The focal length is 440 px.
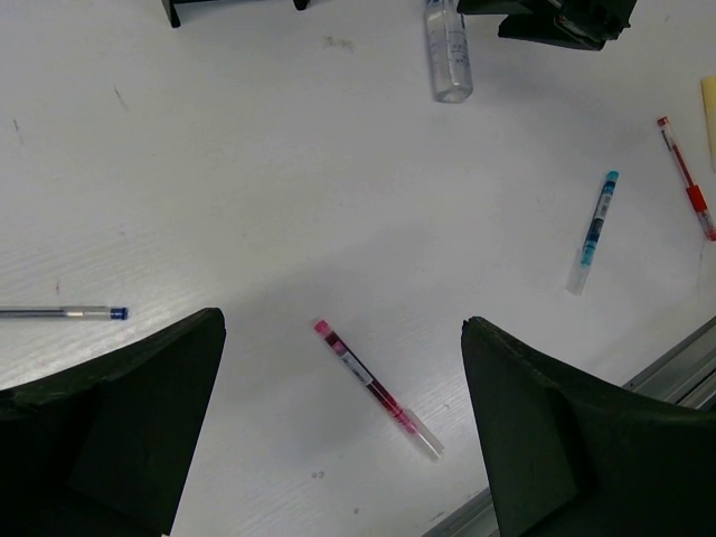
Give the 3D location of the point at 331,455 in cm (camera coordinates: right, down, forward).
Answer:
(-1.9, 13.2, 31.6)

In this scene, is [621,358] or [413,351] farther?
[621,358]

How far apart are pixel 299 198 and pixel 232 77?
10.3cm

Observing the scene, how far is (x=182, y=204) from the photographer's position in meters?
0.304

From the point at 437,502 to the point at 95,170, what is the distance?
0.345 m

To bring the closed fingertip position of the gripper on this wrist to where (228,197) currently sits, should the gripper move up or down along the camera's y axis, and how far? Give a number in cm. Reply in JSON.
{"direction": "up", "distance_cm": 7.1}

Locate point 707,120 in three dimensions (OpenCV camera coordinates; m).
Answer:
(0.417, -0.182, 0.518)

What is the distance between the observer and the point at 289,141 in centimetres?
33.7

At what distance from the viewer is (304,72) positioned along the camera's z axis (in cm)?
34.9

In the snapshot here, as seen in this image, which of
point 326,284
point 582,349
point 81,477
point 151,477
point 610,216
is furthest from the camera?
point 610,216

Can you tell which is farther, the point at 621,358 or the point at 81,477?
the point at 621,358

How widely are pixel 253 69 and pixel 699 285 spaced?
1.664 feet

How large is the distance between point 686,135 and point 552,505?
0.582 meters

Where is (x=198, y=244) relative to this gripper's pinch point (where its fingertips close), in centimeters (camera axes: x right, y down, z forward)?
(-10.4, -3.6, 15.5)

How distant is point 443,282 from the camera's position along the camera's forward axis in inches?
14.45

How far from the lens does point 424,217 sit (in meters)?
0.369

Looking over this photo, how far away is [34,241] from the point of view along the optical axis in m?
0.271

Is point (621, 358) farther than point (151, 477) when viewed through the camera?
Yes

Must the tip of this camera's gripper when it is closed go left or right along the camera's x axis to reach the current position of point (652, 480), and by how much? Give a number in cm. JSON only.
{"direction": "right", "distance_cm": 4.4}

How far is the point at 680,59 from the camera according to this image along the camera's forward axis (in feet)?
1.697

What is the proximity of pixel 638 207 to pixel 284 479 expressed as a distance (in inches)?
17.17

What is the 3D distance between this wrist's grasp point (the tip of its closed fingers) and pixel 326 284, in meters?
0.183

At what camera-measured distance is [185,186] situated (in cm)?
30.6

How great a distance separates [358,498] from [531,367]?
269 millimetres

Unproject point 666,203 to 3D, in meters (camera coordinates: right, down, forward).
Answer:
(0.338, -0.076, 0.476)

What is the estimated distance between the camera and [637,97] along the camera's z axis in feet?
1.581

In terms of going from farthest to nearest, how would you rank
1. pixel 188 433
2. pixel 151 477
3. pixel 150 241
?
pixel 150 241
pixel 188 433
pixel 151 477
